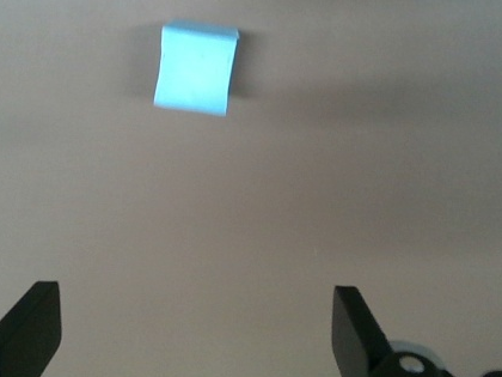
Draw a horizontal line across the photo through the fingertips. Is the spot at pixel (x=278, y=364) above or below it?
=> below
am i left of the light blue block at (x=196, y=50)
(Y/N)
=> N
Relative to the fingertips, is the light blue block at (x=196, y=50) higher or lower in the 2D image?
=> higher
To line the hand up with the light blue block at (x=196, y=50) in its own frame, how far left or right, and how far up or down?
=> left 12 mm, up 110 mm
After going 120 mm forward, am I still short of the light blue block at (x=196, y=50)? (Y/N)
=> Y
